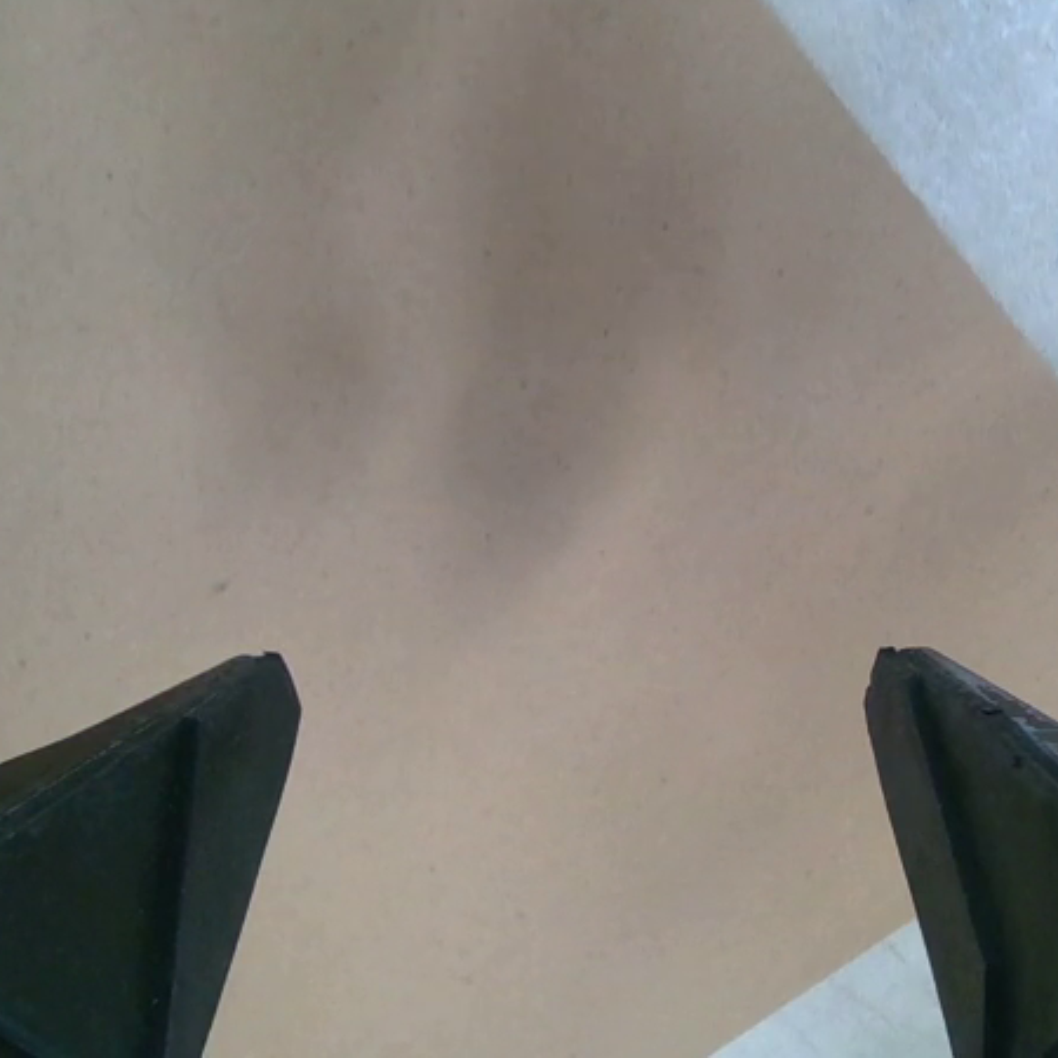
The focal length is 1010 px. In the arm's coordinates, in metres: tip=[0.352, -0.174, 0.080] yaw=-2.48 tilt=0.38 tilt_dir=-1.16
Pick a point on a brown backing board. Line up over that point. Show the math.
Brown backing board: pixel (342, 299)
Spot straight below the gripper: (569, 489)
Offset right in the image ≈ -0.039 m
Offset up in the image ≈ 0.041 m
Image right, in the arm's axes = (cos(yaw), sin(yaw)) = (cos(-2.48), sin(-2.48)) = (-0.789, -0.614)
Image up, in the arm's axes = (-sin(yaw), cos(yaw)) = (0.614, -0.789)
Move = offset right * image right + offset up * image up = -0.039 * (-0.789, -0.614) + 0.041 * (0.614, -0.789) = (0.056, -0.008) m
Goal = tip + move = (0.352, -0.174) + (0.056, -0.008) = (0.408, -0.182) m
Length of the move = sqrt(0.056^2 + (-0.008)^2) = 0.057 m
Lined up before the move (within 0.02 m)? 0.057 >= 0.02, so no
